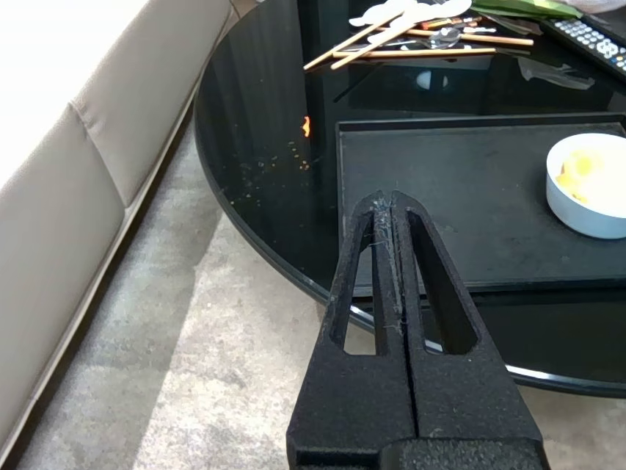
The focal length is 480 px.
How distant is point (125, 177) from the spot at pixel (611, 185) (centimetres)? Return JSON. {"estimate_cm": 83.5}
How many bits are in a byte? Eight bits.
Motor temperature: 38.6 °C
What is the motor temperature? 38.6 °C
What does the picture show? A black gripper is held over a round, glossy black table with a dark tray, a white bowl, chopsticks, plastic utensils and a remote control, beside a pale sofa.
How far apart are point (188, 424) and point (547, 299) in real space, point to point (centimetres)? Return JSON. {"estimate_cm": 65.7}
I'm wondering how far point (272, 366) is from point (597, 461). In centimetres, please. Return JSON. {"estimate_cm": 56.9}
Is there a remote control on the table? Yes, at the top right.
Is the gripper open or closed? The gripper is closed.
